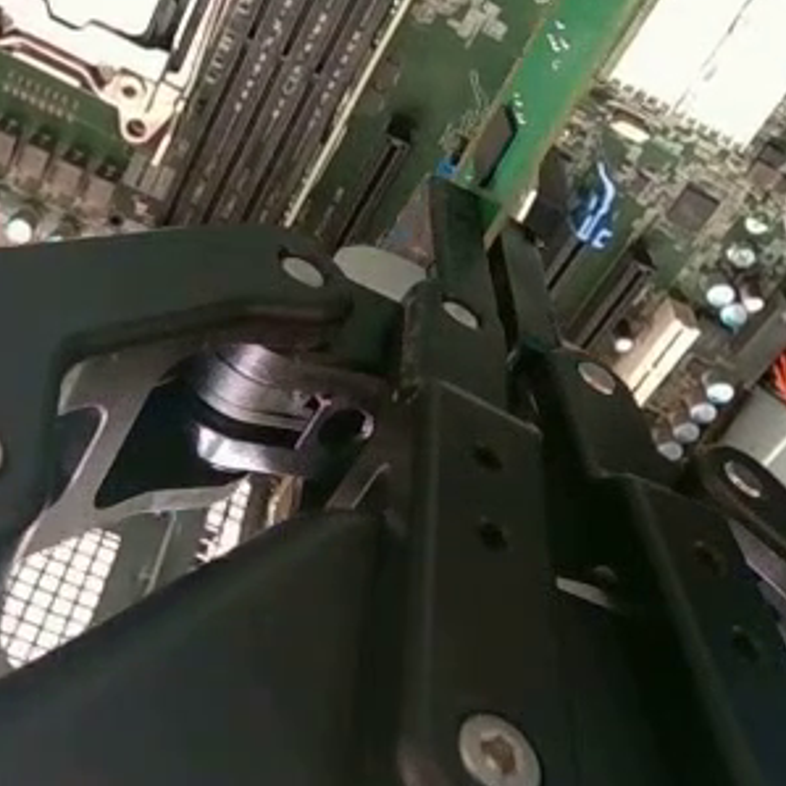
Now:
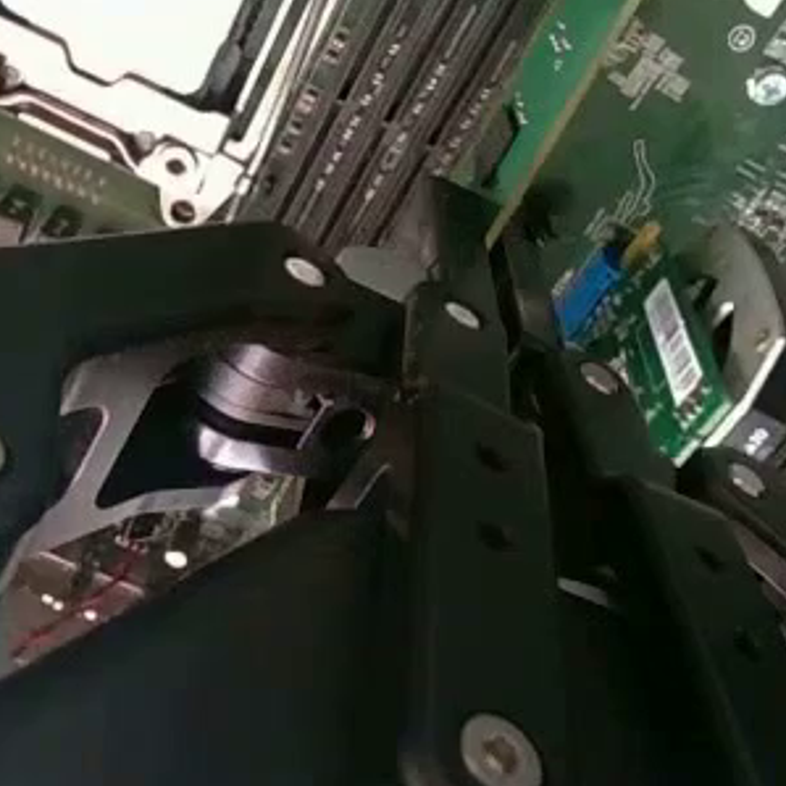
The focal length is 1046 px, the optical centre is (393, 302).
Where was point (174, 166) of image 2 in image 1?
[128, 91]
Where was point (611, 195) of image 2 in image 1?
[456, 113]
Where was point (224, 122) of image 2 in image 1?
[165, 57]
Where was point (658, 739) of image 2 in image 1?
on the gripper
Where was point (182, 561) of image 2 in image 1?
hidden
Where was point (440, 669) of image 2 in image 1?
on the gripper
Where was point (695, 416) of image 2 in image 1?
hidden
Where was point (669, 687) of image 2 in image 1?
on the gripper
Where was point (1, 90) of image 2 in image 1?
out of view
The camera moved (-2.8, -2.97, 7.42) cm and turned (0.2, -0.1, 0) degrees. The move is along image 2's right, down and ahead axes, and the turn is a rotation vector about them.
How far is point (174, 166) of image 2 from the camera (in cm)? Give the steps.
Same point in image 1: (128, 91)
Lens distortion: small
Without the rotation = (128, 91) rotated by (-0.2, 0.1, 0) degrees = (130, 95)
Shift in y = 95 - 166 = -71 px
Pixels from centre = 95 - 302 = -207 px
Depth = (focal length × move down - pixels from centre × move ahead) / shift = (1046 × (-2.97) - (-207) × 7.42) / (-71) = (-3106.62 - (-1535.94)) / (-71) = -1570.68 / (-71) = 22.1 cm
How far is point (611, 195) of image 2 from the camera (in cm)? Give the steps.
Same point in image 1: (456, 113)
Lens distortion: small
Without the rotation = (456, 113) rotated by (-0.2, 0.1, 0) degrees = (458, 117)
Shift in x = 458 - 611 = -153 px
Pixels from centre = 458 - 393 = 65 px
Depth = (focal length × move right - pixels from centre × move ahead) / shift = (1046 × (-2.8) - 65 × 7.42) / (-153) = (-2928.8 - 482.3) / (-153) = -3411.1 / (-153) = 22.3 cm
